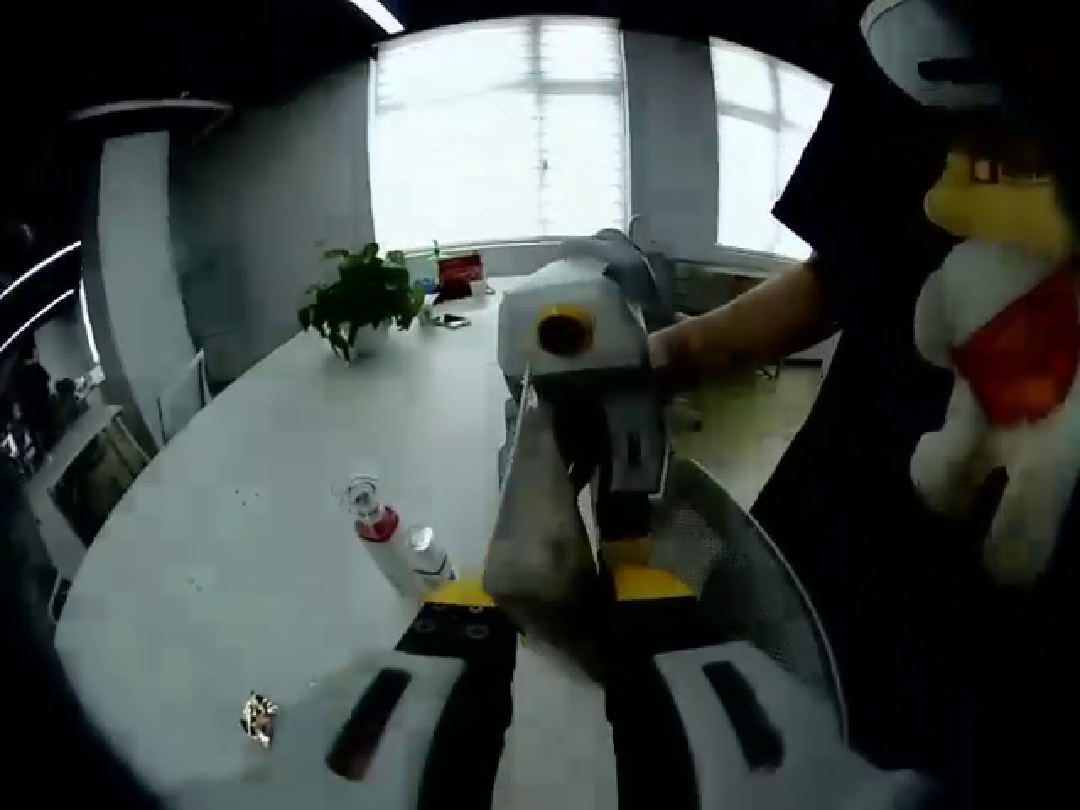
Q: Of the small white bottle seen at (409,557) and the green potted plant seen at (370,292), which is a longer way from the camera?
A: the green potted plant
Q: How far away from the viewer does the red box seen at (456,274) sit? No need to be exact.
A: 158 cm
